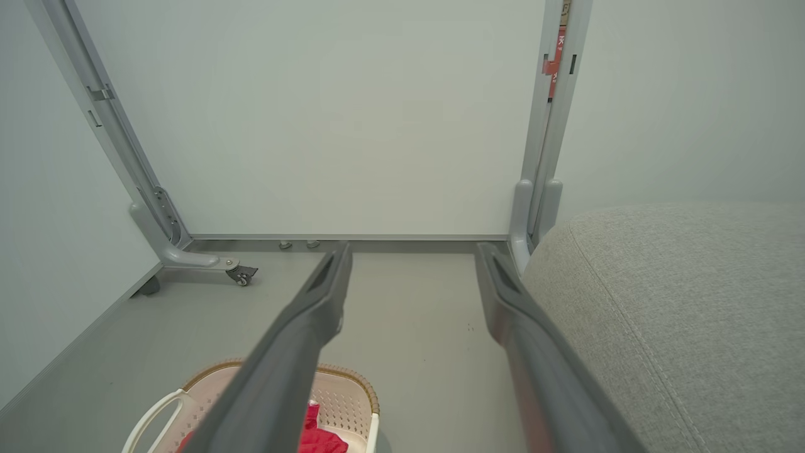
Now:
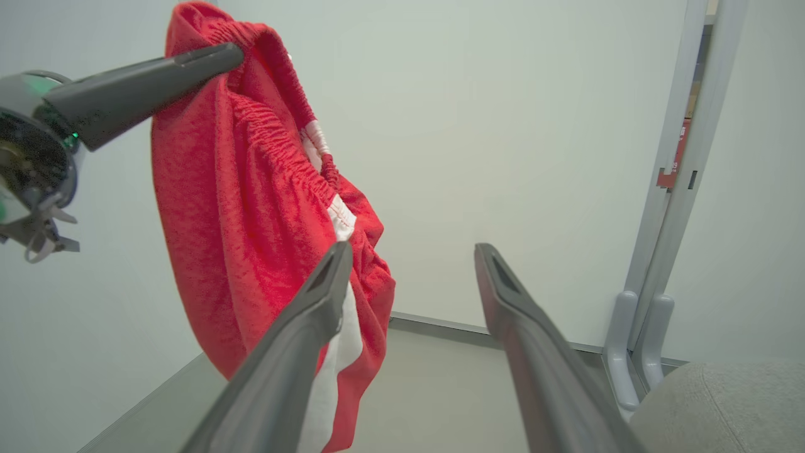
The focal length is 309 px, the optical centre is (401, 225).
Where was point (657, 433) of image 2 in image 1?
[535, 279]
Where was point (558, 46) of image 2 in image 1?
out of view
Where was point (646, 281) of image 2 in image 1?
[539, 168]
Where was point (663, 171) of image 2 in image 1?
[547, 57]
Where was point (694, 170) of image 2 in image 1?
[574, 54]
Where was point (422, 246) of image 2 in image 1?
[335, 164]
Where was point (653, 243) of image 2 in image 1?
[543, 131]
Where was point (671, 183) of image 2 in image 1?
[556, 70]
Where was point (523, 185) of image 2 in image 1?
[423, 86]
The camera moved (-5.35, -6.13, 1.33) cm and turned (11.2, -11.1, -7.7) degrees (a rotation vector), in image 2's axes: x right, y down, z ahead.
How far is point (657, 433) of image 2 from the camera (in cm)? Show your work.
In image 1: (535, 279)
Lens distortion: too large to triangulate
Depth by eye: about 33.7 cm
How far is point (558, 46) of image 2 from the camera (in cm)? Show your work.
In image 1: out of view, so can't triangulate
Depth by eye: about 53.8 cm
